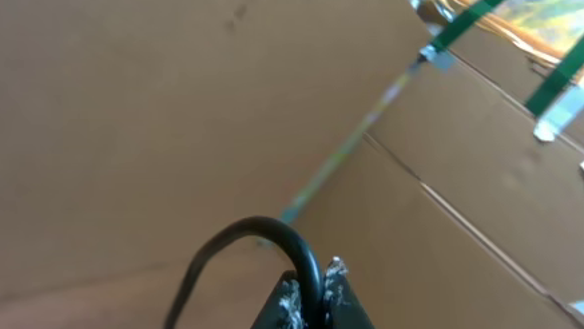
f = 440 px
which farther the spot at column 58, row 181 vs the spot at column 378, row 181: the spot at column 378, row 181
the spot at column 565, row 19 z-depth: 0.980 meters
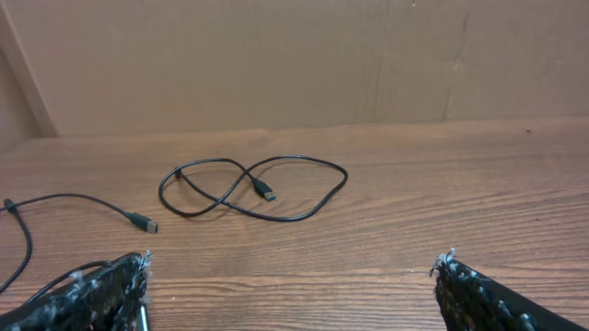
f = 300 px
which farther the spot at column 502, row 116 vs the spot at column 334, row 256: the spot at column 502, row 116
the spot at column 292, row 41 z-depth: 0.539 meters
